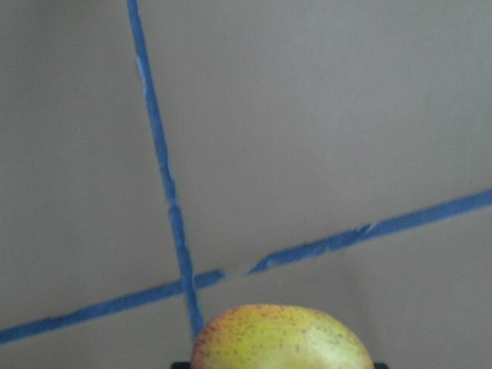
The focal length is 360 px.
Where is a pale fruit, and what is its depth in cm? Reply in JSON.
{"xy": [262, 336], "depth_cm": 13.2}
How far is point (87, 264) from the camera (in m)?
0.275
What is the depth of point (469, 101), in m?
0.261
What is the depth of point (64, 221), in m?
0.287
